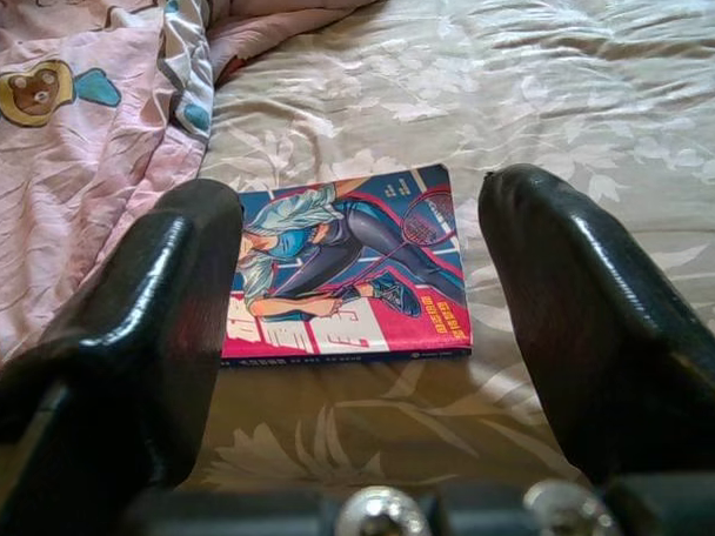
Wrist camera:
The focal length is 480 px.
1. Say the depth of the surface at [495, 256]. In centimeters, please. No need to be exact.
~10cm
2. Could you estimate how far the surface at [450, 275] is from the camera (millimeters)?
~316mm
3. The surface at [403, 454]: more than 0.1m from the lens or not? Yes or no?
yes
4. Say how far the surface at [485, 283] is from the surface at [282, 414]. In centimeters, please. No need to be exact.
~16cm
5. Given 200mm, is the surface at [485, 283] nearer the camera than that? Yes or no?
no
